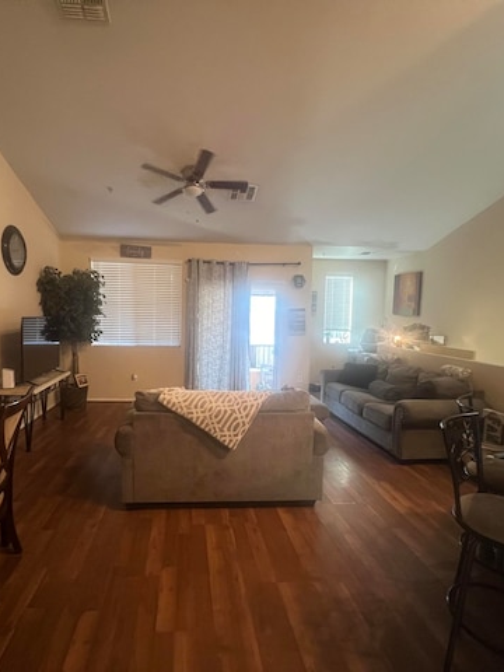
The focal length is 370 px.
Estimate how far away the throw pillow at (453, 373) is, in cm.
422.7
